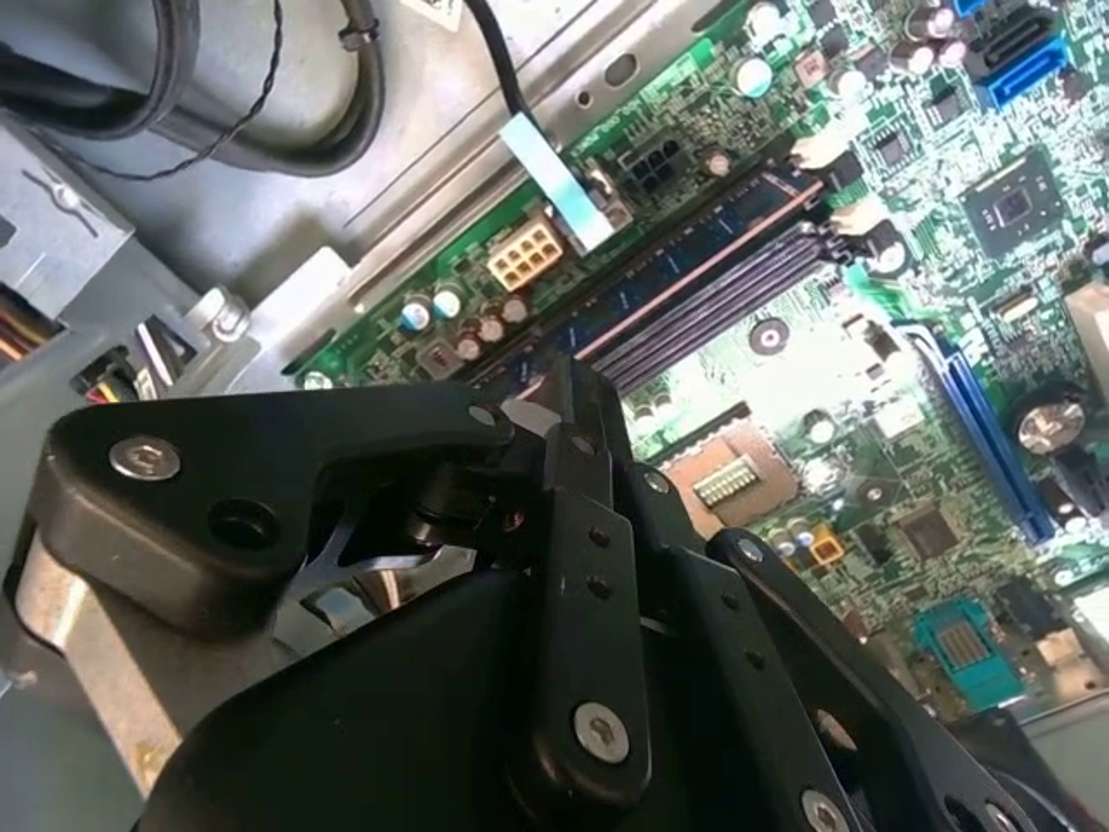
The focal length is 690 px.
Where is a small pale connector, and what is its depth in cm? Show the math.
Position in the image: (529, 252)
Opposite edges: (496, 279), (555, 233)
Span in pixels = sqrt((555 - 496)**2 + (279 - 233)**2) = 75 px
True span ~ 2.0 cm
Depth = focal length * true span / span in pixels = 690 * 2.0 / 75 = 18.4 cm
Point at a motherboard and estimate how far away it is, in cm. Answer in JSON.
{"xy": [841, 304], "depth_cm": 20.1}
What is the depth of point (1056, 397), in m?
0.212
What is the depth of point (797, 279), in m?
0.190
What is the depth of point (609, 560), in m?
0.087
